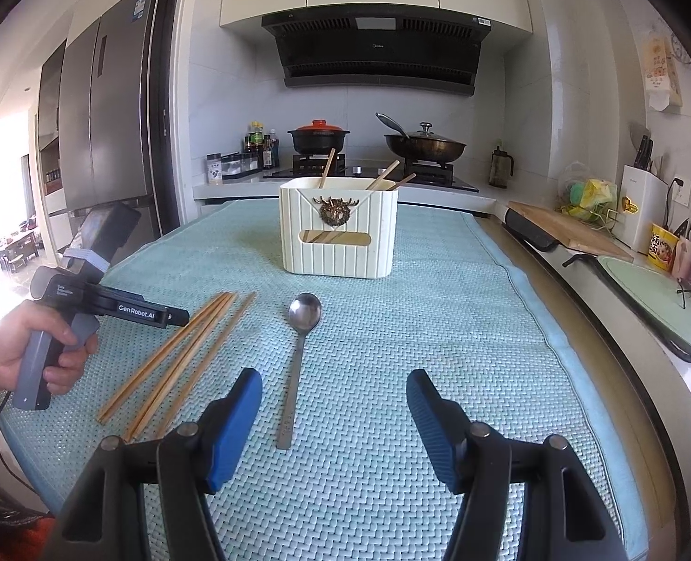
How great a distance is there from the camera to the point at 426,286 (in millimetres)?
396

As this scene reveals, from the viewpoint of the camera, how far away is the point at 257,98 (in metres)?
1.232

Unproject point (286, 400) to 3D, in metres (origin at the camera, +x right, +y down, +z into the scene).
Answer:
(-0.048, 0.097, 0.214)

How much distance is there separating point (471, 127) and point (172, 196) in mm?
1343

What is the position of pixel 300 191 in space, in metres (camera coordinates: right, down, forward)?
(-0.057, -0.117, 0.358)

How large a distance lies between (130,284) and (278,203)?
1.755 ft

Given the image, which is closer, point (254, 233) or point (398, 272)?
point (398, 272)

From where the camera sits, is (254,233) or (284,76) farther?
(284,76)

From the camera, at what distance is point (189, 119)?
797mm

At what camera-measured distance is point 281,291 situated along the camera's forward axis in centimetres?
36.7

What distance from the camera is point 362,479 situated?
15.4 cm

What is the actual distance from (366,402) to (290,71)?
141.2 cm

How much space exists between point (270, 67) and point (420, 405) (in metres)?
1.625

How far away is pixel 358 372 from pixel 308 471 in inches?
4.17

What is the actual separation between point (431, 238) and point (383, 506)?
1.733ft

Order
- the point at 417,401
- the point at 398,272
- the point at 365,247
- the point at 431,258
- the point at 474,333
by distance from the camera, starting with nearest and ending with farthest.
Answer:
the point at 417,401 → the point at 474,333 → the point at 365,247 → the point at 398,272 → the point at 431,258

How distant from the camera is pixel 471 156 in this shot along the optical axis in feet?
3.995

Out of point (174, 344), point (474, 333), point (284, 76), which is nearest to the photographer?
point (174, 344)

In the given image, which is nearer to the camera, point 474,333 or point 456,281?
point 474,333

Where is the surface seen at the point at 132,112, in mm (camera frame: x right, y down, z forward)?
(-810, -674, 727)

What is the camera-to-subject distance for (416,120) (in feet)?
3.930

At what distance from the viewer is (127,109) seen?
0.721 m

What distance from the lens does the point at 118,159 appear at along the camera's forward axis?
2.710 feet
